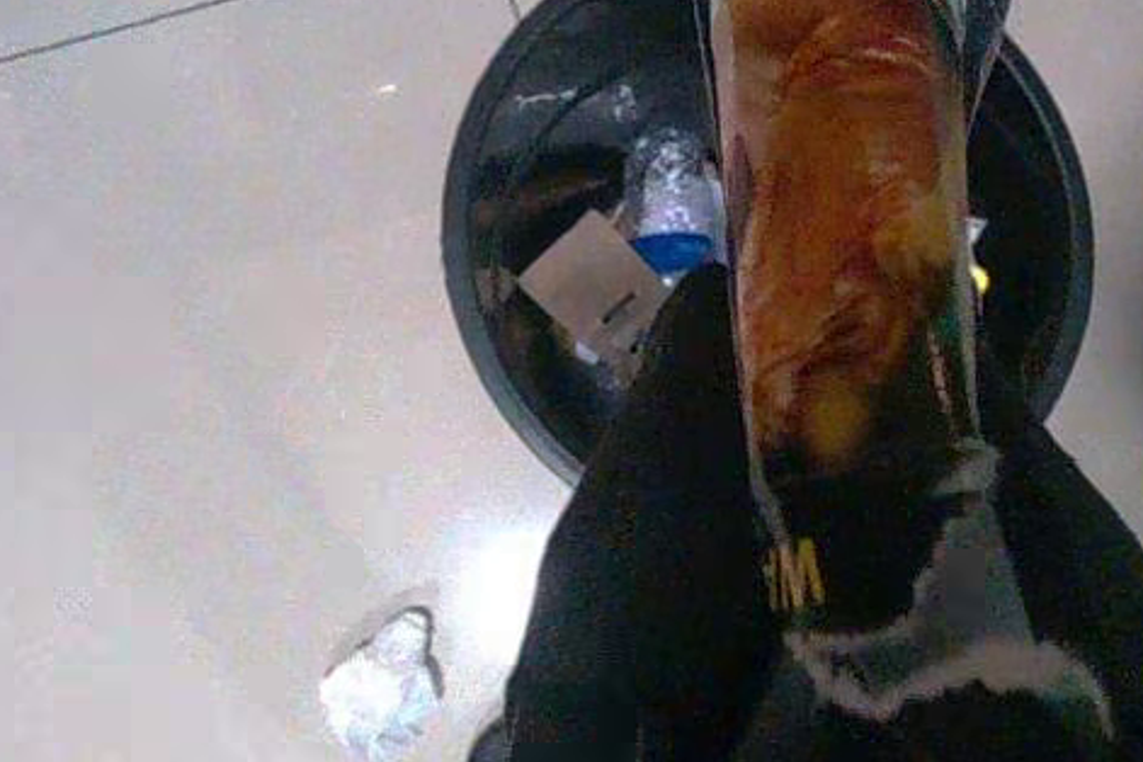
> Measured side to side, is the crumpled white paper ball at (382, 683) larger than 40mm? True or false?
true
> Tell me which of the bin at (484, 178) and the crumpled white paper ball at (382, 683) sits nearer to the lens.
the bin
